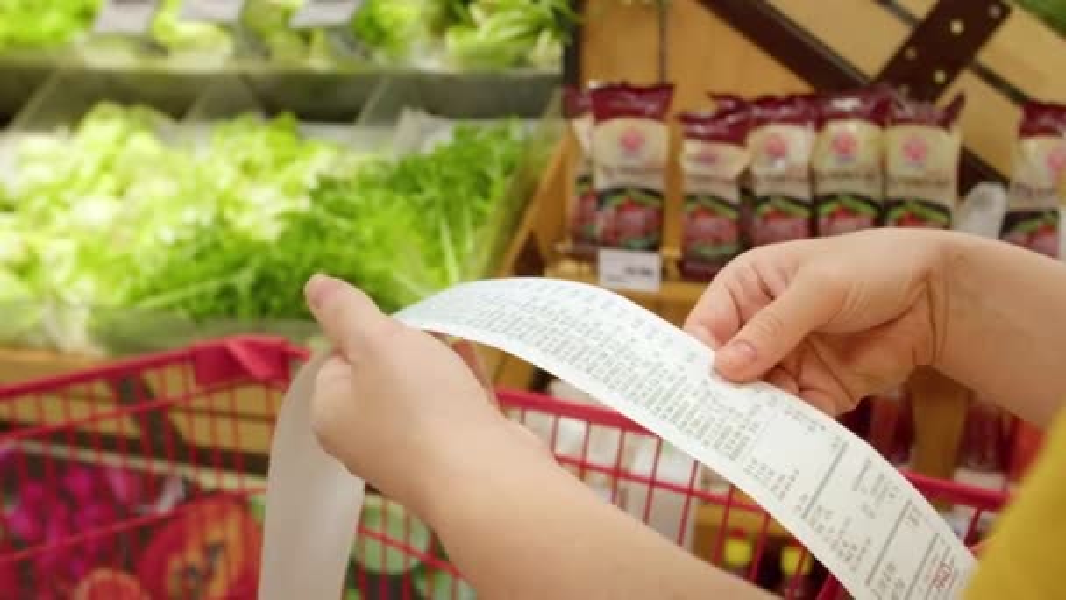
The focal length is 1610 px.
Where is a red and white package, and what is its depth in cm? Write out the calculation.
Location: (712, 188)
Opposite edges: (705, 278), (719, 109)
Apparent size = sqrt((719 - 705)^2 + (278 - 109)^2) = 170 px
True size ≈ 20.0 cm
Depth = focal length * true size / apparent size = 1610 * 20.0 / 170 = 189.4 cm
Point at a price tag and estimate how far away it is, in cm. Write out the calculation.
Location: (630, 269)
Opposite edges: (596, 265), (661, 274)
Apparent size = sqrt((661 - 596)^2 + (274 - 265)^2) = 66 px
True size ≈ 7.9 cm
Depth = focal length * true size / apparent size = 1610 * 7.9 / 66 = 192.7 cm
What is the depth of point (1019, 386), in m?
1.262
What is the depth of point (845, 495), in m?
1.121
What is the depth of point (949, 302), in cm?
127.9
